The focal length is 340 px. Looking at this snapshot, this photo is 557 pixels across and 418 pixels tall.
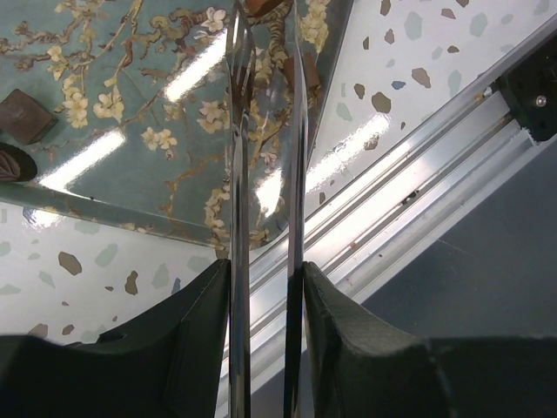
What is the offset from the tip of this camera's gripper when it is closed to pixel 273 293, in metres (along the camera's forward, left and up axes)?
(0.133, 0.000, -0.043)

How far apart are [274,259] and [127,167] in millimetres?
132

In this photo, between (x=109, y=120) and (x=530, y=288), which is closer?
(x=109, y=120)

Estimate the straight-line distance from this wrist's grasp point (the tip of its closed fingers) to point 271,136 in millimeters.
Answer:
139

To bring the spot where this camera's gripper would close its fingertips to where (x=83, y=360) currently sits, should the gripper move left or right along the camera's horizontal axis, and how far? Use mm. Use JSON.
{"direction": "left", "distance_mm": 16}

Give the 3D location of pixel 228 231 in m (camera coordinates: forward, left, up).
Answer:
(0.266, 0.044, -0.015)

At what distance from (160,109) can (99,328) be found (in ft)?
0.578

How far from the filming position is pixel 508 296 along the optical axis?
317mm

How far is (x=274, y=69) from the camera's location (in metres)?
0.253

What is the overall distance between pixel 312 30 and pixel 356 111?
69mm

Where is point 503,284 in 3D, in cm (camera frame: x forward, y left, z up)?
(31.4, -20.5, -6.8)

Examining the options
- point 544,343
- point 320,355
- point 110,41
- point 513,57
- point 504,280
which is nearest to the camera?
point 544,343

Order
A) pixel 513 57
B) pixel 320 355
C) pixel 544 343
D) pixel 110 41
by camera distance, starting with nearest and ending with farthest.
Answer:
pixel 544 343, pixel 320 355, pixel 110 41, pixel 513 57

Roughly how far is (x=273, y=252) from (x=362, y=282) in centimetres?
8.2

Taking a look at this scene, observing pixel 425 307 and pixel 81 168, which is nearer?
pixel 81 168

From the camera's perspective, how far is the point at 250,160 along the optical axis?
260 mm

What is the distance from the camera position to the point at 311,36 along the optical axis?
0.836 feet

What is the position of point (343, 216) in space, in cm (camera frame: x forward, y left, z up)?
(28.2, -4.9, -0.4)

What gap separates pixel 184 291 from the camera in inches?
4.13

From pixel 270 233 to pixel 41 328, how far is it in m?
0.190

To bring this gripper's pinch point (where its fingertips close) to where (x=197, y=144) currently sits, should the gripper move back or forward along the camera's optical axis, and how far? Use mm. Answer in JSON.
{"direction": "forward", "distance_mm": 104}

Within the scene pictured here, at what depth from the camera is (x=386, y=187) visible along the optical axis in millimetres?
285

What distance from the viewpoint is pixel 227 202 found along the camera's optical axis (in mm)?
262

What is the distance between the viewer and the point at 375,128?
277mm

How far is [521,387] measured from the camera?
31 millimetres

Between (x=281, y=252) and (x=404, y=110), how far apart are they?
0.155 meters

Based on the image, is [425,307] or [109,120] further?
[425,307]
